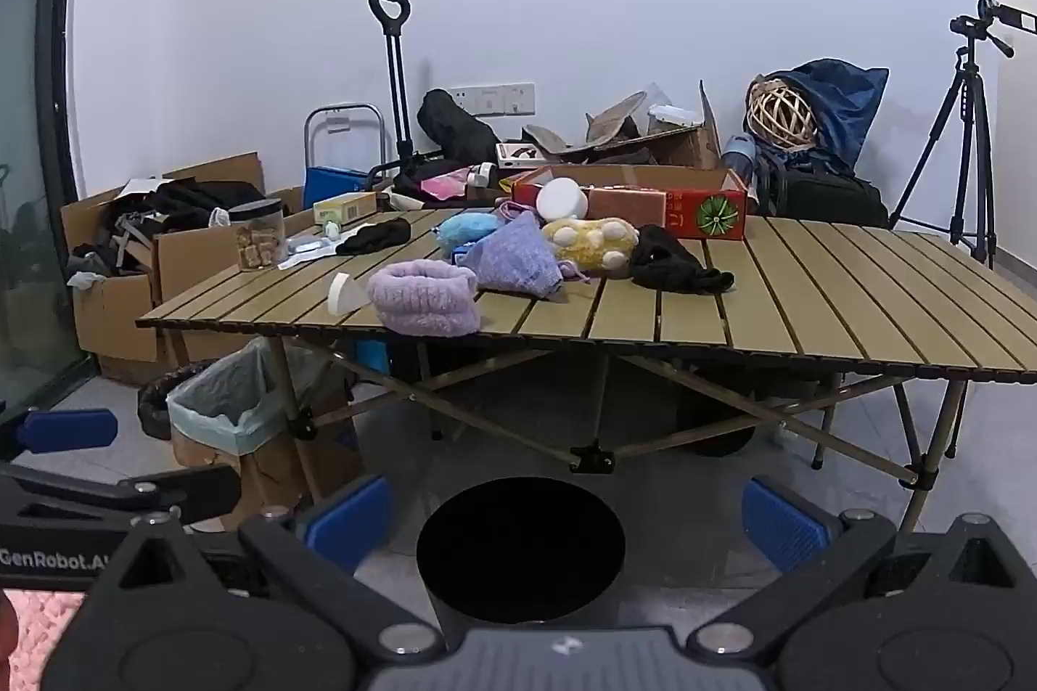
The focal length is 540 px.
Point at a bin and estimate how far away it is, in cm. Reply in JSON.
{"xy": [517, 551], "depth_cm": 63.7}
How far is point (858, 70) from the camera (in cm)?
103.9
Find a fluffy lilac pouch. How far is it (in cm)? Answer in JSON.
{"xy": [420, 298], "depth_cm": 42.9}
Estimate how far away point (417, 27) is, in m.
1.331
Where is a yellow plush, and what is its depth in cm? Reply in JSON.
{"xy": [593, 243], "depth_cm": 55.5}
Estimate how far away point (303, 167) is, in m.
1.566
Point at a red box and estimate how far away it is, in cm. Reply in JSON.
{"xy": [694, 203], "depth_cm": 70.3}
